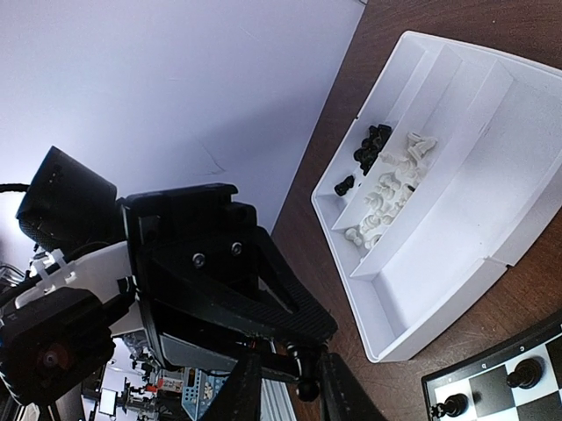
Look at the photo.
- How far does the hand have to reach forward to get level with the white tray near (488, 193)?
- 133 mm along the approach axis.
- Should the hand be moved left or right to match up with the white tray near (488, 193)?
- Right, no doubt.
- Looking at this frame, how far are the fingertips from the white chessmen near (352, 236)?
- 283 mm away.
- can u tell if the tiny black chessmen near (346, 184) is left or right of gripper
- Right, that's it.
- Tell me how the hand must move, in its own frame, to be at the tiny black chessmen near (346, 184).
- You'd move 84 mm right, 50 mm down and 333 mm forward.
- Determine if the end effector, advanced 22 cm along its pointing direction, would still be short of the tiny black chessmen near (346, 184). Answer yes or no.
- Yes
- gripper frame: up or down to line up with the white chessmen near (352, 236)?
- For pointing at the white chessmen near (352, 236), the required vertical shift in the end effector's frame is down.
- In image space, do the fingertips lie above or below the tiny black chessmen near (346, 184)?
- In the image, the fingertips are below the tiny black chessmen near (346, 184).
